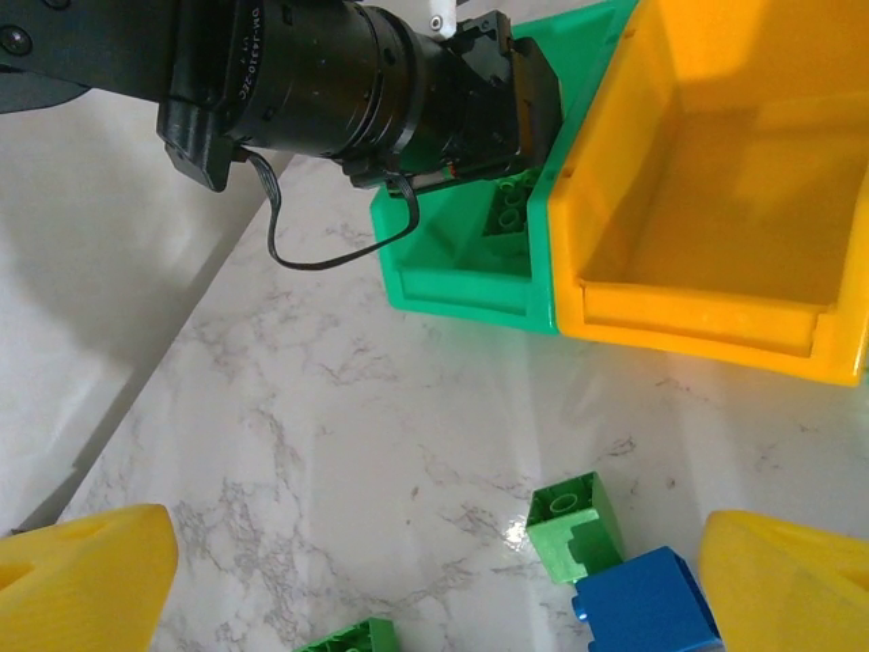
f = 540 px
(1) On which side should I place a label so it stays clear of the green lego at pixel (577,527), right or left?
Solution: left
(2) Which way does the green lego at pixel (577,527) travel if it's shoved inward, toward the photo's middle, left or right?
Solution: left
